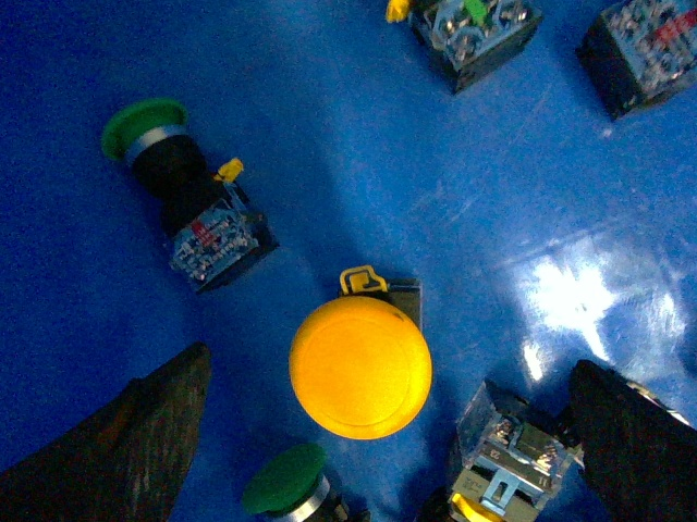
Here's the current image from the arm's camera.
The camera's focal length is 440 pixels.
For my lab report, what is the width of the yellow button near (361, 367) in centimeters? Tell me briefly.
Roughly 3.7 centimetres.
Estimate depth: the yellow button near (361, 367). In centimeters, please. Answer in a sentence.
I'd estimate 10.8 centimetres.
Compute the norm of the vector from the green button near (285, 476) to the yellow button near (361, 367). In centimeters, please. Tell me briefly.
Best guess: 9.2 centimetres.
